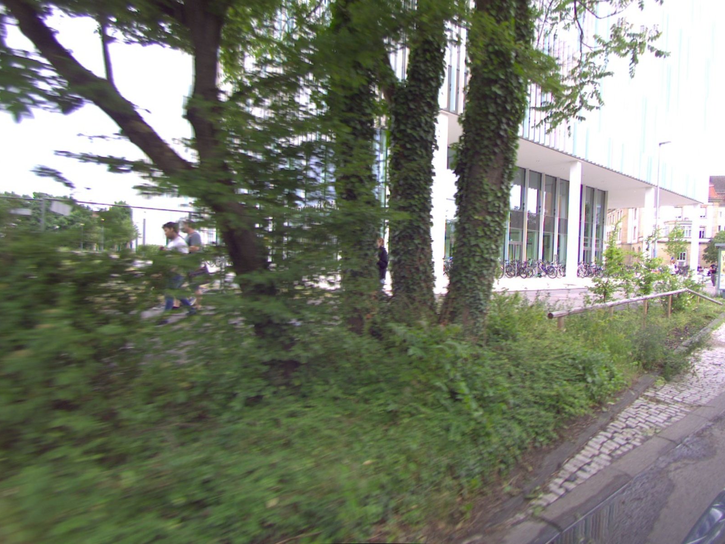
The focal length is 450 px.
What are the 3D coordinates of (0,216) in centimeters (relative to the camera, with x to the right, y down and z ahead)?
(-222, -33, 284)

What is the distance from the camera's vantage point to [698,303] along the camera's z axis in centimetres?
1398

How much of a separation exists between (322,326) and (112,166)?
9.51 ft

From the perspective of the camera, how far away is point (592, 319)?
257 inches

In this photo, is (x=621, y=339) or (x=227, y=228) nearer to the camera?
(x=227, y=228)

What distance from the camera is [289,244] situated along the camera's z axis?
3489 millimetres

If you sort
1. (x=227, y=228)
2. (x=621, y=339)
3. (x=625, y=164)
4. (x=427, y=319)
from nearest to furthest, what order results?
(x=227, y=228)
(x=427, y=319)
(x=621, y=339)
(x=625, y=164)

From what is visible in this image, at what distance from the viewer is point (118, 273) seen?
10.5 ft

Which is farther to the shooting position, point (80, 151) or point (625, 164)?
point (625, 164)

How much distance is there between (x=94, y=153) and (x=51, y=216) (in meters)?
0.56

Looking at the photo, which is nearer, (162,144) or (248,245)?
(162,144)

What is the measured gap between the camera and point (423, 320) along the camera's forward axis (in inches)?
185

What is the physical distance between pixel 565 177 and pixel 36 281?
41.3 metres

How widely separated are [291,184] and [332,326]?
2291 millimetres

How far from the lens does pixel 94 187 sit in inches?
95.9

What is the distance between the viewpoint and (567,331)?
579 centimetres

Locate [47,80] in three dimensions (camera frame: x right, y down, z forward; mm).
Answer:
(-1483, -868, 2159)

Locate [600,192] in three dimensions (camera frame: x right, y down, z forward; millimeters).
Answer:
(24612, -7897, 45660)

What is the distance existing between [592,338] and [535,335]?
79cm

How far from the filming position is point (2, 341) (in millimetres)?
2351

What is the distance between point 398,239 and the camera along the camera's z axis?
5364 mm

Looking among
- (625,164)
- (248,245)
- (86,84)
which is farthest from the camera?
(625,164)

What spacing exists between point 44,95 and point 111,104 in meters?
0.29
